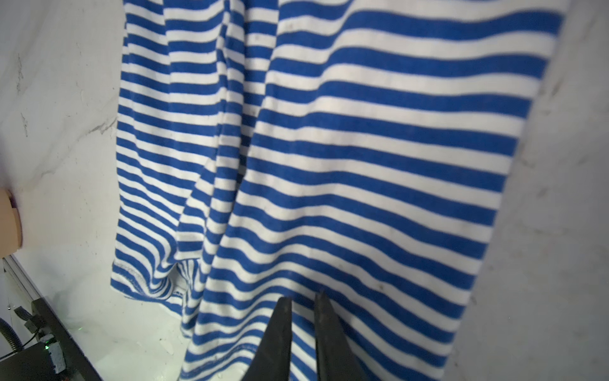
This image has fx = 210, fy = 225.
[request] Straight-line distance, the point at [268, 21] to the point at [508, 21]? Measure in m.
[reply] About 0.080 meters
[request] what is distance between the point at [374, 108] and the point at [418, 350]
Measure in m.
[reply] About 0.082 meters
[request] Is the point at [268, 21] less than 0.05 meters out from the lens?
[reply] No
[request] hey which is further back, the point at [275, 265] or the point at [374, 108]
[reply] The point at [275, 265]
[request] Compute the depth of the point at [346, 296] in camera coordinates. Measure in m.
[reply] About 0.088 meters
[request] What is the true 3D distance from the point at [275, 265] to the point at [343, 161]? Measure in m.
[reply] About 0.056 meters
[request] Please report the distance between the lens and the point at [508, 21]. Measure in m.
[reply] About 0.057 meters
